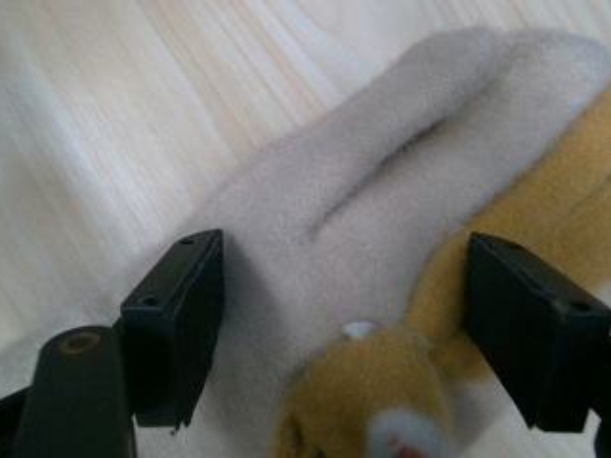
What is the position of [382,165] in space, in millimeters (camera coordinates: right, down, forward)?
(18, -15, 100)

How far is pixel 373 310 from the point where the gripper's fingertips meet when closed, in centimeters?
2.3

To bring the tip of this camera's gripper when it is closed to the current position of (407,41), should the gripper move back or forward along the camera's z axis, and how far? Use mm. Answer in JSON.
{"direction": "forward", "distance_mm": 21}

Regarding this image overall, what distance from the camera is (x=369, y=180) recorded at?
9.9 cm

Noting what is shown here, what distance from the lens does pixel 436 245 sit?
0.316 feet

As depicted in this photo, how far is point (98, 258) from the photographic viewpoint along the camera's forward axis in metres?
0.129

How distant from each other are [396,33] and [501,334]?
0.327 ft

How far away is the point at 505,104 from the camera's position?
0.097 metres

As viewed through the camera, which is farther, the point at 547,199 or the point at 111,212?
the point at 111,212

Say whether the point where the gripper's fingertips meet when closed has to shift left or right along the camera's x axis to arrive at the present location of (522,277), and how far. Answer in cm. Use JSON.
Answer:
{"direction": "right", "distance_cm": 3.1}

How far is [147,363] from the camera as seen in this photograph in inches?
2.62

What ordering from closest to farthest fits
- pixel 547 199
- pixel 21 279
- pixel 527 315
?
pixel 527 315 < pixel 547 199 < pixel 21 279

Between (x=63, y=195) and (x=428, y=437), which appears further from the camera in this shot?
(x=63, y=195)

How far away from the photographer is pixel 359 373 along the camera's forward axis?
8.7cm

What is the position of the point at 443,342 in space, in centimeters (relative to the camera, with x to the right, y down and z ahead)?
(3.2, 2.6, 9.5)

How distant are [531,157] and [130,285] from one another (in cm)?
11.1

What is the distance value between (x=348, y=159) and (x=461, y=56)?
35 mm

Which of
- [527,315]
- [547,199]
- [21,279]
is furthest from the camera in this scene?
[21,279]

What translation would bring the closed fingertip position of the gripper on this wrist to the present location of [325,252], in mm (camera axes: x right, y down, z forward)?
(-4, -1, -16)

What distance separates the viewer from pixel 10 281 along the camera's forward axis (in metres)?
0.128

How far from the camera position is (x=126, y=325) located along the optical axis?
0.214 ft

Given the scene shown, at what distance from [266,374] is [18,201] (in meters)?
0.098

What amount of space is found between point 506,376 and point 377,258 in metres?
0.035

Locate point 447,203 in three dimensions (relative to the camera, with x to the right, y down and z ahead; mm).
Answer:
(33, -6, 96)

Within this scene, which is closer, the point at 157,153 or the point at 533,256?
the point at 533,256

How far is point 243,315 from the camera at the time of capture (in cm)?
9.8
